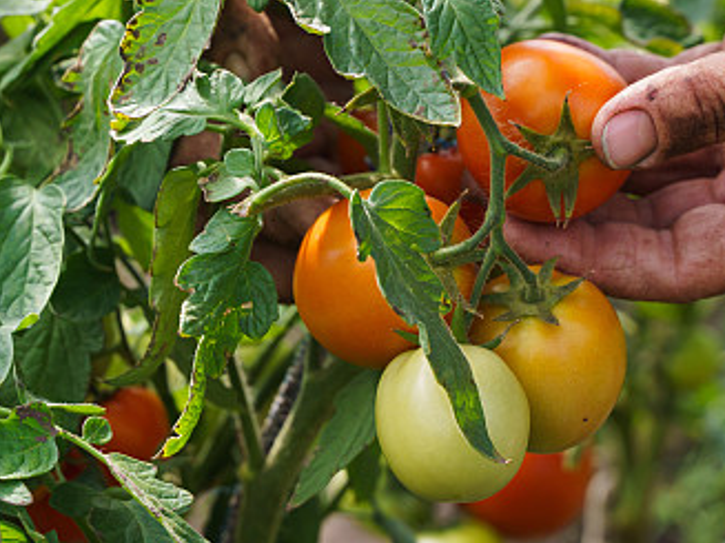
- Width of the tomato on the vine at (542, 118) please.
- 5.9cm
- If I'm looking through this camera, how far away is the tomato on the vine at (542, 118)?
- 66.5cm
- Distance of the green leaf at (171, 14) relative to the tomato on the vine at (542, 118)?
- 13.8cm
